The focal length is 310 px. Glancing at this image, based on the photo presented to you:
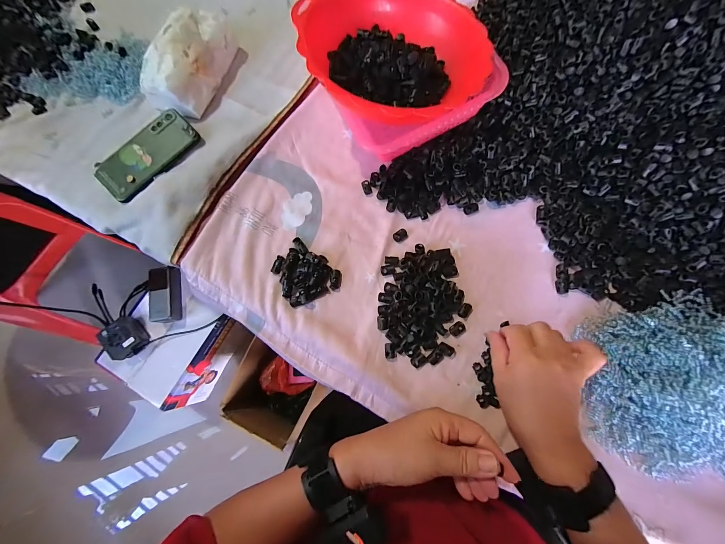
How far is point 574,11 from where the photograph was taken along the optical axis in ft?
1.421

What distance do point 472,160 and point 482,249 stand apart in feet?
0.428

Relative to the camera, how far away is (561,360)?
1.048ft

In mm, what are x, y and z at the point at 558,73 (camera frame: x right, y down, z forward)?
(286, -290, 445)

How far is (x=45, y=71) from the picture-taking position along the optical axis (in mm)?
523

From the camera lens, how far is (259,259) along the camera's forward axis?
445 millimetres

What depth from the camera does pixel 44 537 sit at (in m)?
0.928

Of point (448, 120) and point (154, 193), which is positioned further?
point (154, 193)

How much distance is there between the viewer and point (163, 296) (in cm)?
72.6

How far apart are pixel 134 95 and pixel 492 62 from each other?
0.573 m

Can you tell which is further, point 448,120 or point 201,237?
point 201,237

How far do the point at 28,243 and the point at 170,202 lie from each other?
0.506m

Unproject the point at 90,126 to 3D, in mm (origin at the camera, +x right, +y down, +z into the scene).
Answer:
(-455, -242, 510)

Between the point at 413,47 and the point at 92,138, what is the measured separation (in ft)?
1.743

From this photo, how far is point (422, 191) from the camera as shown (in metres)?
0.450

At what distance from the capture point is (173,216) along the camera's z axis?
0.445 m

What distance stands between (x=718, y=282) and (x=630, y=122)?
0.239m

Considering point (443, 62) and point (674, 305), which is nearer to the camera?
point (674, 305)

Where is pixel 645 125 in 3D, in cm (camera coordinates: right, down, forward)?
(38.5, -19.9, 41.6)

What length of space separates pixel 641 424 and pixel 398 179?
1.399ft

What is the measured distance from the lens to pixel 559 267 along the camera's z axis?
422 mm
